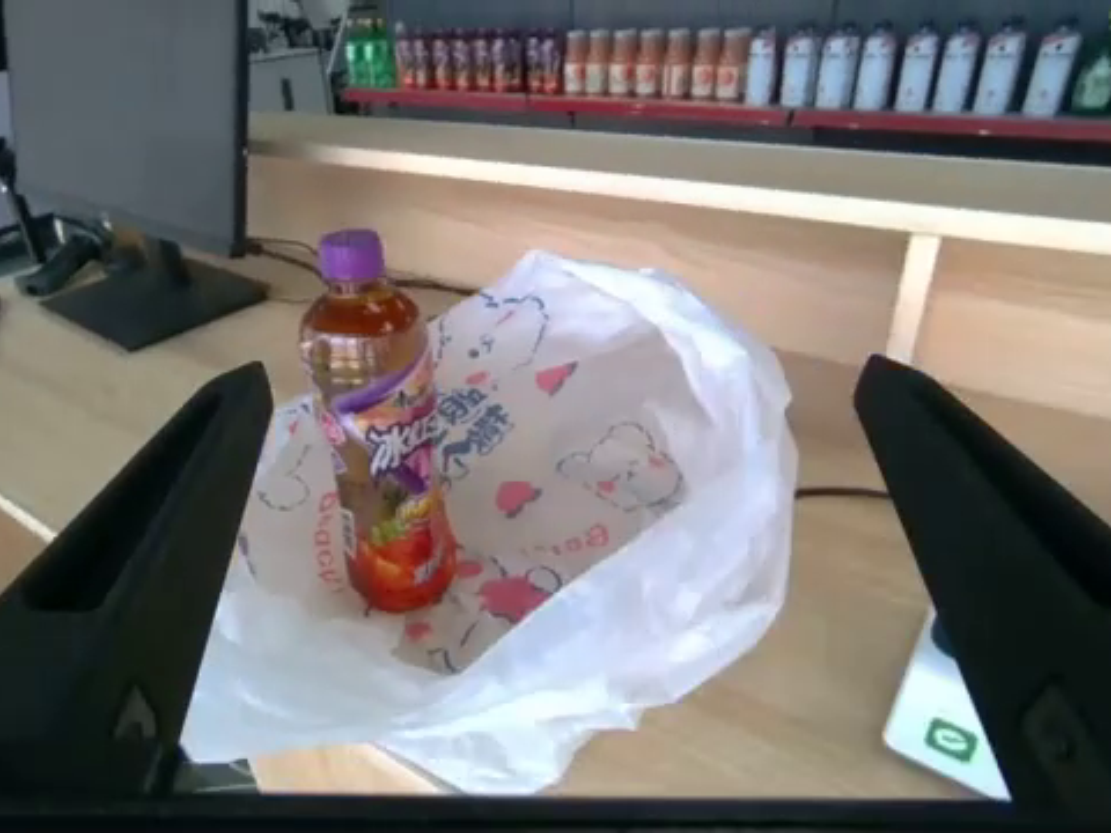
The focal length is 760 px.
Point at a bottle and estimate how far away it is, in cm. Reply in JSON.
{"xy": [364, 332], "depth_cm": 35.3}
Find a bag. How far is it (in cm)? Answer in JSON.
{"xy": [616, 454], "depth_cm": 47.6}
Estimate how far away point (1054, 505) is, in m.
0.086
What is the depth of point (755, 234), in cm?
58.9
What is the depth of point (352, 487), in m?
0.389
